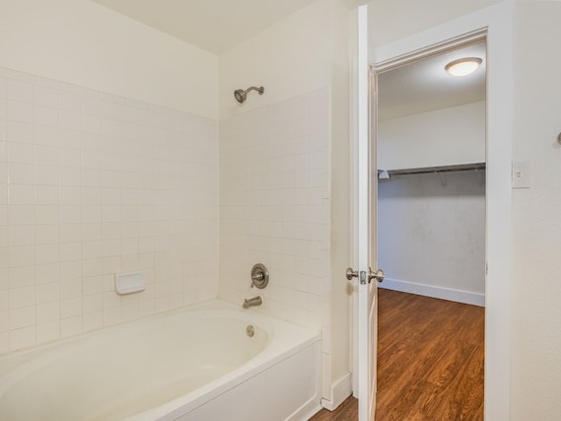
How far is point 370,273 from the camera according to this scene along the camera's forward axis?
1198 mm

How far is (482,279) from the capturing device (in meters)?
3.39

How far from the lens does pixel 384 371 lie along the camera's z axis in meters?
2.12

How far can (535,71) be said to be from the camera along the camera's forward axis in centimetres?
125

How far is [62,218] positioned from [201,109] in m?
1.19

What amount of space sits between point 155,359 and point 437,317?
274cm

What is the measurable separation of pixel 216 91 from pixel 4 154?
1403mm

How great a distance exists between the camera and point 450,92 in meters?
3.14

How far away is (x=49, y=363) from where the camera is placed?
144 cm

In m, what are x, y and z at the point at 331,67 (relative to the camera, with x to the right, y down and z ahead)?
(0.30, -0.83, 1.71)

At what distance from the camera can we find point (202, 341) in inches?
78.5

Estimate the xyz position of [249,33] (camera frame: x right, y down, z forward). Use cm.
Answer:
(-21, -123, 205)

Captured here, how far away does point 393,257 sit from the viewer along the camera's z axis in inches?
164

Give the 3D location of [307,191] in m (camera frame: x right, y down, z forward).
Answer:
(0.16, -0.11, 1.78)

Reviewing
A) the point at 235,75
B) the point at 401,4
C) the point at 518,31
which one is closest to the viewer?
the point at 518,31

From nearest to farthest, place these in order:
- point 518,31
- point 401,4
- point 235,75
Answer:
point 518,31 → point 401,4 → point 235,75

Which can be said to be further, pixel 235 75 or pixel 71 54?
pixel 235 75

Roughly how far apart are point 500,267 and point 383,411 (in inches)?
42.2

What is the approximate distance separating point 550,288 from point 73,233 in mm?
2343

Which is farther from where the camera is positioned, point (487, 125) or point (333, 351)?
point (333, 351)

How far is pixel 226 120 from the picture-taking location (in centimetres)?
230

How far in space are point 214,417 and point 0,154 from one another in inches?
62.3

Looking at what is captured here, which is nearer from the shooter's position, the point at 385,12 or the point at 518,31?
the point at 518,31
